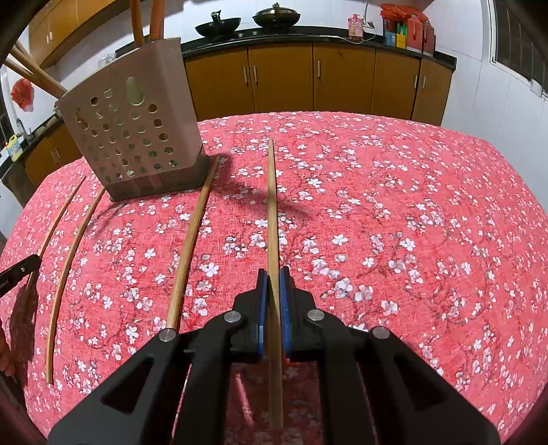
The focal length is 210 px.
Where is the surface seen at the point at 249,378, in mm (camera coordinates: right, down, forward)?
(-13, 85, 91)

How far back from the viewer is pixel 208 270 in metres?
0.138

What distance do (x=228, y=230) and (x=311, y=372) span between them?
0.377ft

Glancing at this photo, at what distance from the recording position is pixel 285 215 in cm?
16.6

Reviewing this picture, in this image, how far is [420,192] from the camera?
0.175 meters

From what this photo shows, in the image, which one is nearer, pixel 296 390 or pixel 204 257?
pixel 296 390

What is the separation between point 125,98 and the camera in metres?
0.116

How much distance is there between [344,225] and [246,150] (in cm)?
14.5

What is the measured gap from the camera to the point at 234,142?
249mm

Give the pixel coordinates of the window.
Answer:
[520,41]

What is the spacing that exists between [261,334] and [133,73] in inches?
7.33

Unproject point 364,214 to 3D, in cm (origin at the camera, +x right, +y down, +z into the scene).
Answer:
(7.4, -0.7, 16.1)

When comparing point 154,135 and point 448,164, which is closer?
point 154,135

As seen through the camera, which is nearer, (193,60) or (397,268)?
(397,268)

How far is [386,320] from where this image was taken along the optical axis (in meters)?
0.105

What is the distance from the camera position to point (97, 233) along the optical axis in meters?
0.168

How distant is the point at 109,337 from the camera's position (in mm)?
102

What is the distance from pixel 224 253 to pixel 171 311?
5.6 centimetres
